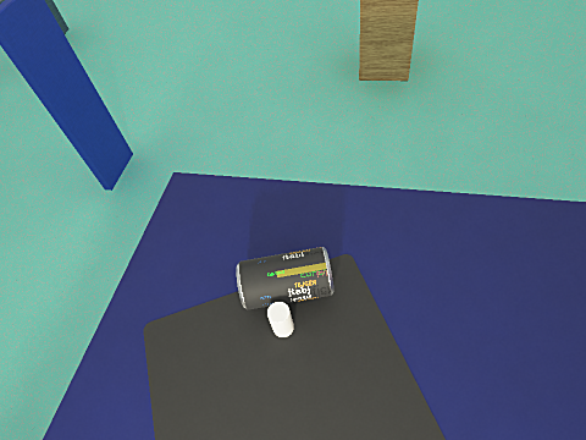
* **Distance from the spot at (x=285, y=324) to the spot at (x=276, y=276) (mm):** 60
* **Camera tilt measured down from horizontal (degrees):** 53
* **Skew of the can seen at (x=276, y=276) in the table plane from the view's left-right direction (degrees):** 8
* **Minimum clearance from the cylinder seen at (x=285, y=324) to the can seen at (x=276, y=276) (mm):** 7
